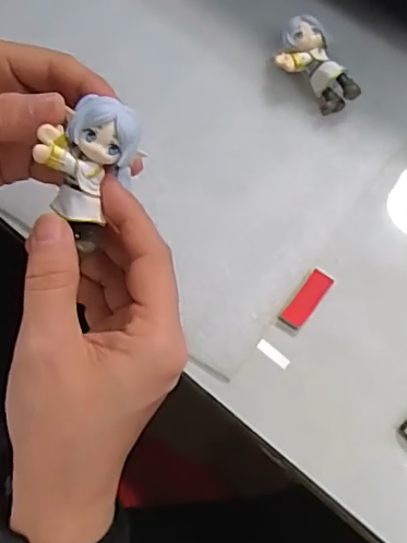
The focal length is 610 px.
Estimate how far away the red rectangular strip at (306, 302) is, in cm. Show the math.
Edges: (325, 273), (287, 325)
Actual size: about 3.5 cm
Apparent size = sqrt((325 - 287)^2 + (325 - 273)^2) = 64 px
Distance = focal length * actual size / apparent size = 610 * 3.5 / 64 = 33.4 cm
